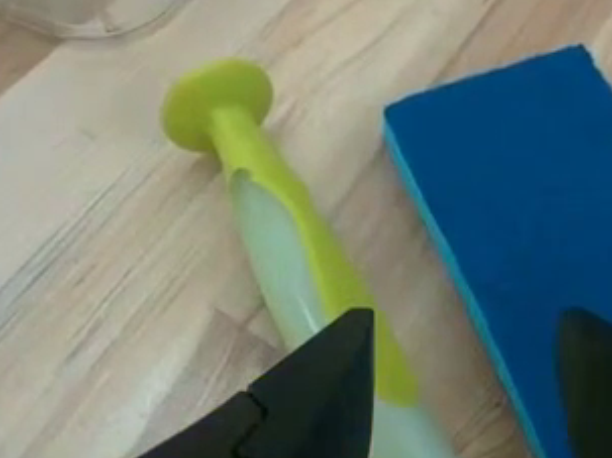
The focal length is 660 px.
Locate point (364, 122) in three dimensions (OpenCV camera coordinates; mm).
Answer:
(17, -30, 186)

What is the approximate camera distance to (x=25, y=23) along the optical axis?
20.8 cm

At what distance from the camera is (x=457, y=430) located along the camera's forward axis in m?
0.147

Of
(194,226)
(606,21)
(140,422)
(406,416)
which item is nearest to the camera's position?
(406,416)

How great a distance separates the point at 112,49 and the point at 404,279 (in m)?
0.111

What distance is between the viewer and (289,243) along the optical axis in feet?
0.490

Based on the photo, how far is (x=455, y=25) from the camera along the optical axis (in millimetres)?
200

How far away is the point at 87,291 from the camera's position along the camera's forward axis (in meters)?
0.169

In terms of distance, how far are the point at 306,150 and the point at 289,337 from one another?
0.191 ft

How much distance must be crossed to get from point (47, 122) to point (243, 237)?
0.236ft

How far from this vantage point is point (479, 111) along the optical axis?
169 millimetres

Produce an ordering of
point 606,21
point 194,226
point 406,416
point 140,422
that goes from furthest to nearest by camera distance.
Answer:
point 606,21 > point 194,226 > point 140,422 > point 406,416

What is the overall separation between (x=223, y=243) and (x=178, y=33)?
0.072m

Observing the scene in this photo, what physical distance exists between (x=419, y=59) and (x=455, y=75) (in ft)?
0.040

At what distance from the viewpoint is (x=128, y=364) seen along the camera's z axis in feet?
0.525

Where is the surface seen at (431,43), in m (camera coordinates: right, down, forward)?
(0.039, -0.057, 0.197)

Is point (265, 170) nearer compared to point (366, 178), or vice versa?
point (265, 170)

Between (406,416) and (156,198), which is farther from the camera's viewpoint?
(156,198)

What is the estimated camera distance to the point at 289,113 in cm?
18.8

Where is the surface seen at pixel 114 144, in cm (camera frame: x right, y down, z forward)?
(-5.1, -2.3, 18.7)

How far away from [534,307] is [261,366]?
6.5 cm

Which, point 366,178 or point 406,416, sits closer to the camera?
point 406,416

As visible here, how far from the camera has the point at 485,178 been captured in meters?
0.161
